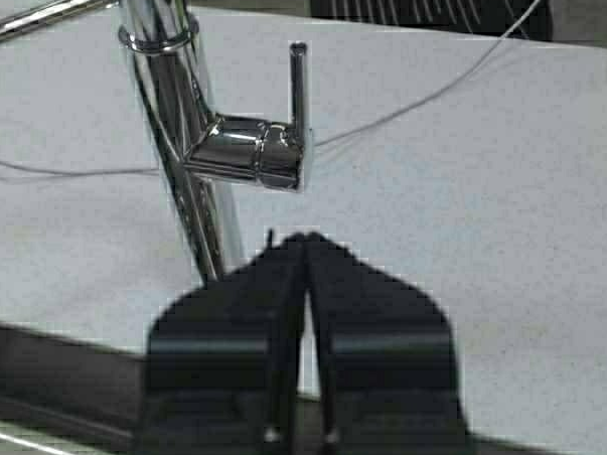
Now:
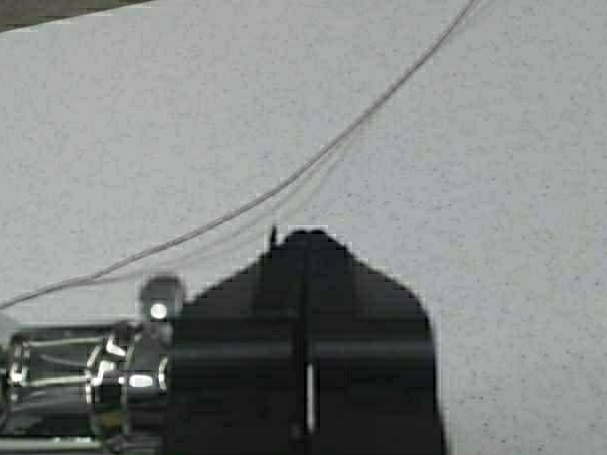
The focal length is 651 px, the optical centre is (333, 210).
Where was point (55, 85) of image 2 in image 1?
hidden
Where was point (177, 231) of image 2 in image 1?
hidden
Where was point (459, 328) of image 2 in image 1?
[406, 258]
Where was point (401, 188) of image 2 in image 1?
[388, 172]
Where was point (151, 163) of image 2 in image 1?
hidden
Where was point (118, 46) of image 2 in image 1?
hidden
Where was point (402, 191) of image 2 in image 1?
[388, 174]
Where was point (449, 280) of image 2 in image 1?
[406, 230]
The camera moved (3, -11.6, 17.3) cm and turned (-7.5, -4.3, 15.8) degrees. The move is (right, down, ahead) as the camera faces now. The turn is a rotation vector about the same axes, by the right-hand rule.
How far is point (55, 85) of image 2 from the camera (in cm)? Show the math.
Same point in image 1: hidden, so can't triangulate
Depth by eye ~ 53.8 cm
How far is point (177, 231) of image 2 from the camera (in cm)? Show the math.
Same point in image 1: hidden, so can't triangulate
Depth by eye ~ 42.6 cm
